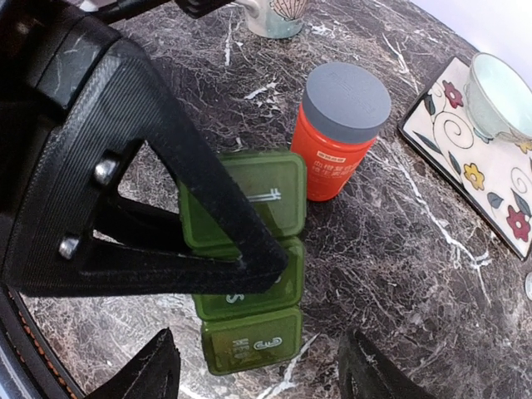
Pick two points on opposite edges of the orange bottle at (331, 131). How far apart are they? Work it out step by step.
Actual span ≈ 4.7 cm
Endpoints: (298, 113), (367, 151)
Span in pixels = √((367 - 298)² + (151 - 113)²) = 79 px
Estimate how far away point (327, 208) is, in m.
0.236
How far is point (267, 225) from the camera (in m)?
0.090
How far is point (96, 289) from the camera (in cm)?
6.3
